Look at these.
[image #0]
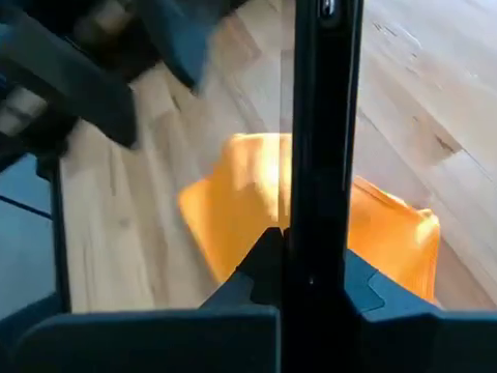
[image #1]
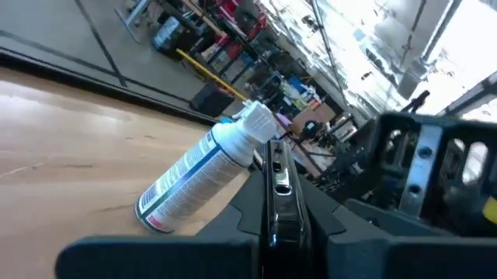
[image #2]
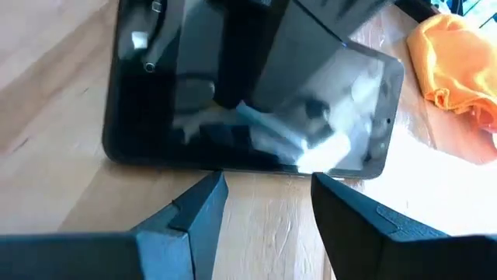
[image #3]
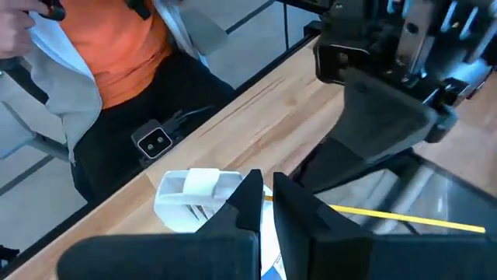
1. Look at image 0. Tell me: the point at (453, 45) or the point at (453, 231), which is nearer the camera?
The point at (453, 231).
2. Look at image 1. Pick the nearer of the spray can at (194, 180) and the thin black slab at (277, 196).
The thin black slab.
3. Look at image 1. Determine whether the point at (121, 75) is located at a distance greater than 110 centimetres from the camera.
Yes.
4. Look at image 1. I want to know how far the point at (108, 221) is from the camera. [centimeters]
29.4 centimetres.
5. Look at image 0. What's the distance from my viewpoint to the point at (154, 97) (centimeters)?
46.5 centimetres.
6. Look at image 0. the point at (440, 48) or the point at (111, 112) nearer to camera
The point at (111, 112).
